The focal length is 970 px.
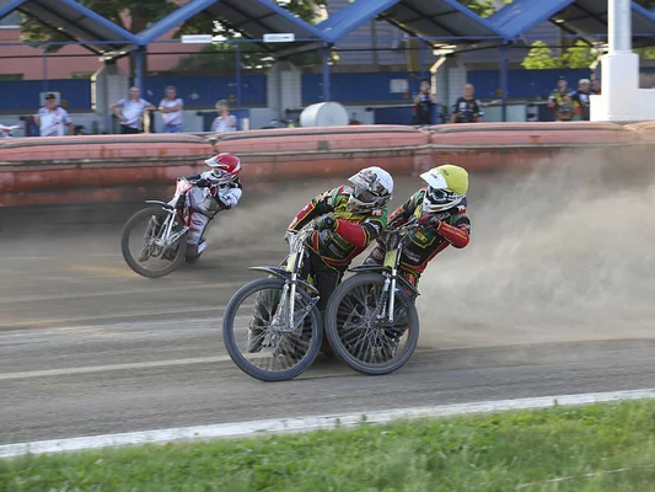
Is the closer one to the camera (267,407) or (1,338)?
(267,407)

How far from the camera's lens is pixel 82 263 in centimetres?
1224

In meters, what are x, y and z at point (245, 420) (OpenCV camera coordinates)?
(-0.55, 1.17, 6.52)

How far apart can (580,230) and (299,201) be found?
402 cm

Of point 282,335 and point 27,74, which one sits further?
point 27,74

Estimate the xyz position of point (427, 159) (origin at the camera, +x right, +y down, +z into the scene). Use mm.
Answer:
(1494, -1300, 14515)

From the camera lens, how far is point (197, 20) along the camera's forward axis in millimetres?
25942

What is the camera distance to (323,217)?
25.1ft

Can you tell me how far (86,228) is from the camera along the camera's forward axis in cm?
1367

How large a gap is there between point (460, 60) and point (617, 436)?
20816mm

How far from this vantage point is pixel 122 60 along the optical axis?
24499 mm

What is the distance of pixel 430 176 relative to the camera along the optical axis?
8026 millimetres

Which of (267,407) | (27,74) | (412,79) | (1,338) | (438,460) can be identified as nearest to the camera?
(438,460)

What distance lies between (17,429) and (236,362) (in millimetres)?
1710

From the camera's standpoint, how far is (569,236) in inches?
499

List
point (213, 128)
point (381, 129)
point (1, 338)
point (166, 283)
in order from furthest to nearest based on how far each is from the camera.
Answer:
point (213, 128) → point (381, 129) → point (166, 283) → point (1, 338)

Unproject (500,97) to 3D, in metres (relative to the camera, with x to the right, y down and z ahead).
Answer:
(4.41, -3.77, 24.60)

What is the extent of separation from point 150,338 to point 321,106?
33.4 ft

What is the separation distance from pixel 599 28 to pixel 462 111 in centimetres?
859

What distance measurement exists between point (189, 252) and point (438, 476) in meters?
7.02

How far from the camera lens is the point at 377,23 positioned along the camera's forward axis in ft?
142

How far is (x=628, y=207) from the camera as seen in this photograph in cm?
1359

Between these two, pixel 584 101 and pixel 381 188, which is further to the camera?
pixel 584 101
